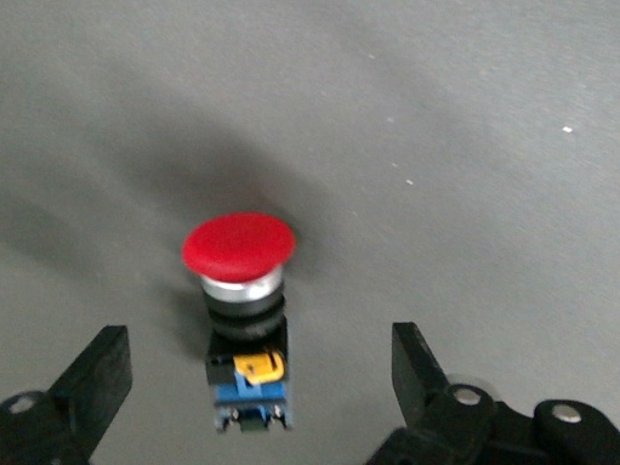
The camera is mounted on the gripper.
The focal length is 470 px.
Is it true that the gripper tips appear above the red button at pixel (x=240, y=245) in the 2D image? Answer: no
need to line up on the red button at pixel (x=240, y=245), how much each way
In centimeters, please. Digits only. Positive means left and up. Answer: [0.7, 4.0]
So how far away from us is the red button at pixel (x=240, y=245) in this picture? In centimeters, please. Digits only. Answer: 15.7
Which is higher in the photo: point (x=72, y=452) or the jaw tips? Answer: the jaw tips
